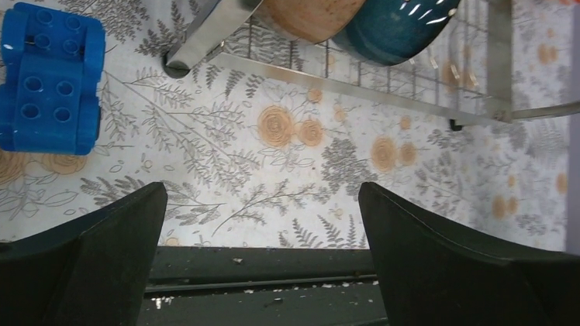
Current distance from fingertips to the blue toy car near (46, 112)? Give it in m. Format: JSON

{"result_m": 0.144}

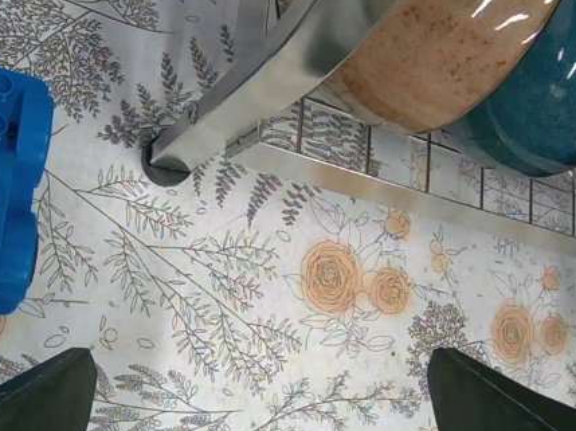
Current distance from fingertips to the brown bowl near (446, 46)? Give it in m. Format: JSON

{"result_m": 0.116}

